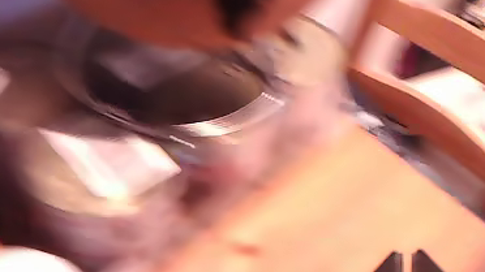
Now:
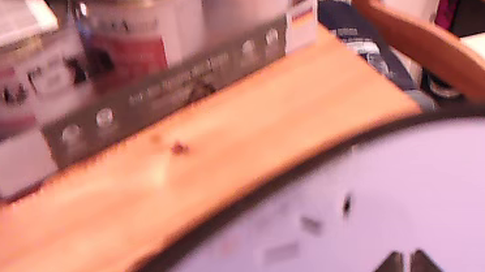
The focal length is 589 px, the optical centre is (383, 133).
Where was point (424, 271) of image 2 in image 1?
on the gripper
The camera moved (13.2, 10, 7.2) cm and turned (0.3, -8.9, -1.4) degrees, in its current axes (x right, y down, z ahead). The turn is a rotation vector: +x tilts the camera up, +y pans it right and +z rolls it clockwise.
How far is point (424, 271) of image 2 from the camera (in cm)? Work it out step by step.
Match in image 1: it moves with the camera, so can't triangulate
Depth by eye ~ 11.9 cm
